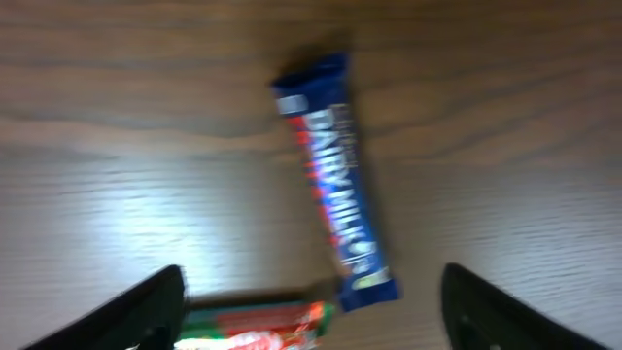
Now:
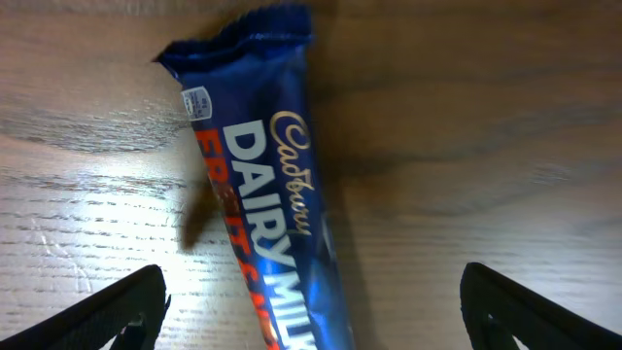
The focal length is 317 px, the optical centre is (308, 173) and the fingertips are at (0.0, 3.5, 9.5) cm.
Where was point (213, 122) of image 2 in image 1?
[300, 112]
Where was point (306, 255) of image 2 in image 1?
[357, 178]
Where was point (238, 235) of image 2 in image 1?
[311, 172]
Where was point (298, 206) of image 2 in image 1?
[349, 152]
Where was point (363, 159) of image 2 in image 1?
[377, 129]
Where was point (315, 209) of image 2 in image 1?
[357, 154]
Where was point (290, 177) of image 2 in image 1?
[342, 137]
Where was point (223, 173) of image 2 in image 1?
[303, 139]
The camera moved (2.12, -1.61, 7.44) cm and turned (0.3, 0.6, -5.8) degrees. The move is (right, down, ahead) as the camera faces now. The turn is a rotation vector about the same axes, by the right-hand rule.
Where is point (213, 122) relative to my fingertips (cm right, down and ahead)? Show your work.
In image 1: (300, 112)
Lens distortion: small
Corrected for the turn = (300, 112) rotated by (-0.3, -0.6, 5.8) degrees = (303, 113)
Disparity in x = 303 - 213 = 90 px
Pixels from centre = 303 - 308 = -5 px
Depth = (focal length · move right - pixels from centre · move ahead) / disparity = (317 · 2.12 - (-5) · 7.44) / 90 = (672.04 - (-37.2)) / 90 = 709.24 / 90 = 7.9 cm
Right of the camera = (x - centre x) · depth / focal length = (213 - 308) · 7.9 / 317 = -2.4 cm
Down from the camera = (y - centre y) · depth / focal length = (122 - 173) · 7.9 / 317 = -1.3 cm
Offset = (right, down, depth) - fingertips = (-2.4, -1.3, 7.9) - (0.0, 3.5, 9.5) = (-2.4, -4.8, -1.6) cm
Between the fingers? no
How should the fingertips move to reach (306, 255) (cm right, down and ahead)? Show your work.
In image 1: (357, 178)
Lens distortion: small
Corrected for the turn = (357, 178) rotated by (-0.3, -0.6, 5.8) degrees = (353, 184)
Disparity in y = 184 - 255 = -71 px
Pixels from centre = 184 - 173 = 11 px
Depth = (focal length · move down - pixels from centre · move ahead) / disparity = (317 · (-1.61) - 11 · 7.44) / (-71) = (-510.37 - 81.84) / (-71) = -592.21 / (-71) = 8.3 cm
Right of the camera = (x - centre x) · depth / focal length = (306 - 308) · 8.3 / 317 = -0.1 cm
Down from the camera = (y - centre y) · depth / focal length = (255 - 173) · 8.3 / 317 = 2.1 cm
Offset = (right, down, depth) - fingertips = (-0.1, 2.1, 8.3) - (0.0, 3.5, 9.5) = (-0.1, -1.4, -1.2) cm
Between the fingers? maybe
